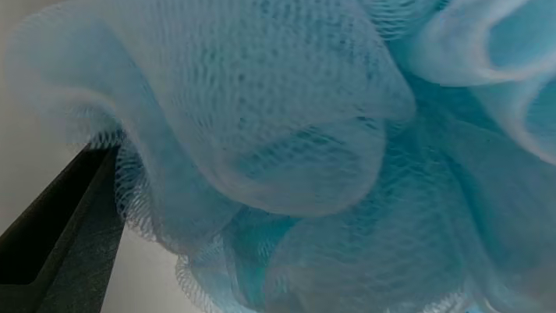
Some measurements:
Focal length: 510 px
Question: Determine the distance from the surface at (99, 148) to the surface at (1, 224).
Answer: about 0.100 m

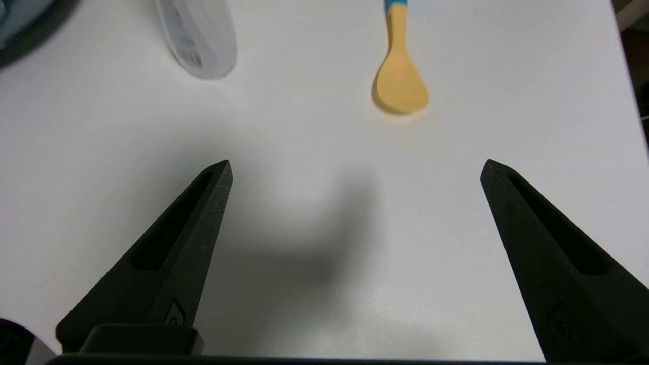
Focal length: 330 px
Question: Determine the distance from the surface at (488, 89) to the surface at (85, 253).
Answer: about 0.302 m

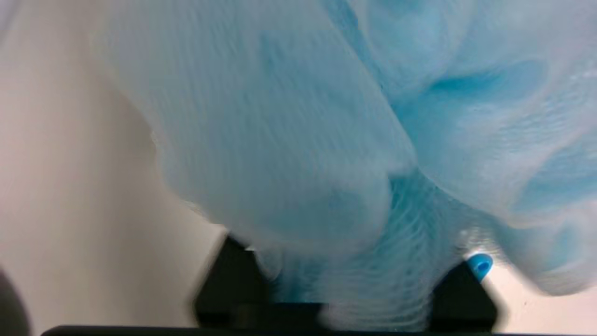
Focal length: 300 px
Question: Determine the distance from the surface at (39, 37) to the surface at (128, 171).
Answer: about 0.066 m

